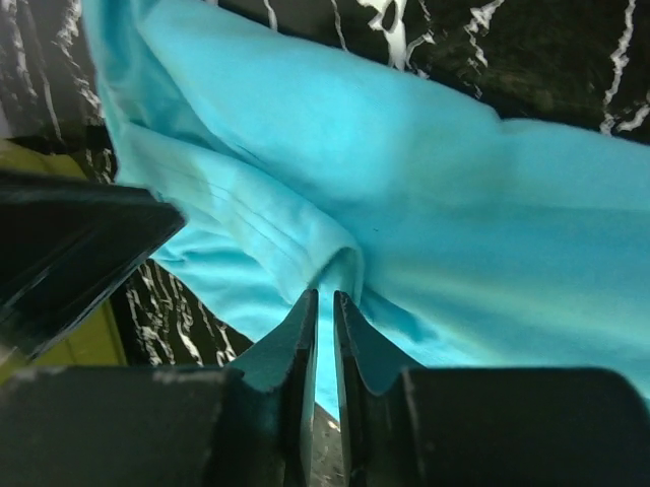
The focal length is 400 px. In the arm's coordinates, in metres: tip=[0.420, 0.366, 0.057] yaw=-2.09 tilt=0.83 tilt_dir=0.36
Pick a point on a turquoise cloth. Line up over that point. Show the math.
Turquoise cloth: at (485, 238)
Going straight down, the gripper lands at: (330, 295)
Offset right in the picture ≈ 0.047 m
Offset up in the picture ≈ 0.028 m
Picture right, in the arm's axes = (cos(yaw), sin(yaw)) = (cos(-2.09), sin(-2.09)) = (-0.496, -0.868)
Picture up, in the arm's axes = (-sin(yaw), cos(yaw)) = (0.868, -0.496)
Move = offset right * picture right + offset up * picture up = 0.047 * (-0.496, -0.868) + 0.028 * (0.868, -0.496) = (0.001, -0.055) m
Target = tip + move = (0.420, 0.366) + (0.001, -0.055) = (0.421, 0.311) m
Distance to move = sqrt(0.001^2 + (-0.055)^2) = 0.055 m
Lined up before moving (within 0.02 m)? 0.055 >= 0.02, so no
